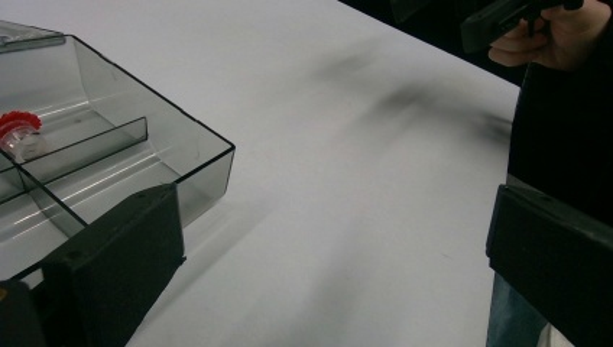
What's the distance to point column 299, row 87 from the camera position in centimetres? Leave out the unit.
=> 30.0
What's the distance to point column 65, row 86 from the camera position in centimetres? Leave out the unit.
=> 19.1
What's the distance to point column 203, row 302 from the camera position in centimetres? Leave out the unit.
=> 13.8
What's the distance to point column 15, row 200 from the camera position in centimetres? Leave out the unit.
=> 14.1
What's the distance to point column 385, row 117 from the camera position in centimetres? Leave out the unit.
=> 30.5
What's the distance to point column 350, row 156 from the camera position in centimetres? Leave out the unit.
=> 24.5
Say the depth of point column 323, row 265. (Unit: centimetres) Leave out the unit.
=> 16.8
